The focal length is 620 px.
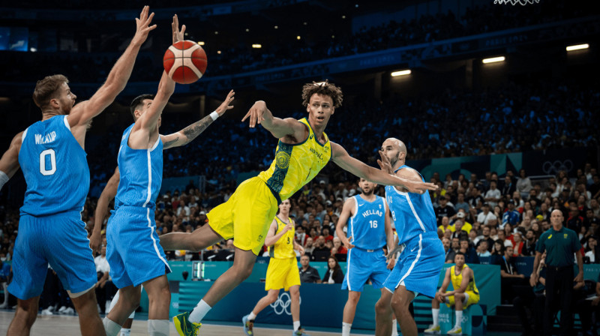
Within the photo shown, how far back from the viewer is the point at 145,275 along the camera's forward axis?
214 inches

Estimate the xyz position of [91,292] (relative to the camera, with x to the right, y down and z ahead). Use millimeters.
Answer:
(-1638, 977, 4852)

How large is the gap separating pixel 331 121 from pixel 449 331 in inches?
786

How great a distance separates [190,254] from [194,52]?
1173 cm

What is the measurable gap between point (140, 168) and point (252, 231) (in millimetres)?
1315

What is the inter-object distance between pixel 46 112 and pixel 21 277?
1.35m

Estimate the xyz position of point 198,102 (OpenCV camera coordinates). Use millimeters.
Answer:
(-6616, -4272, 40125)

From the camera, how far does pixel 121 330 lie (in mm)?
6418

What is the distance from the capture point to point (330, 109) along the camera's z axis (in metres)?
6.61

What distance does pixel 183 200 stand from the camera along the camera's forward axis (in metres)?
24.2

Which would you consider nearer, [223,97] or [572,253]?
[572,253]

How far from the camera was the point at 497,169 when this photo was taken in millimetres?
19516

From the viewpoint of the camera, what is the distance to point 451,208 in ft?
54.7

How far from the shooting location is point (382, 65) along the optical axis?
97.2 feet

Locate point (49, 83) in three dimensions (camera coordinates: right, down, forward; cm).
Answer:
(-205, -69, 505)

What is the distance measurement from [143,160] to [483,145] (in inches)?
727

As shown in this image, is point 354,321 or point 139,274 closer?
point 139,274

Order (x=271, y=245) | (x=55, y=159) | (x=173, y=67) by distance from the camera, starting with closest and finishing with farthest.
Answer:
(x=55, y=159), (x=173, y=67), (x=271, y=245)

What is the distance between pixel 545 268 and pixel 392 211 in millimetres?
5601

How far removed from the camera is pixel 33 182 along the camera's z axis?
4871 millimetres

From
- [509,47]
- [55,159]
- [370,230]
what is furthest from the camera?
[509,47]

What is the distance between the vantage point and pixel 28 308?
4.86 metres
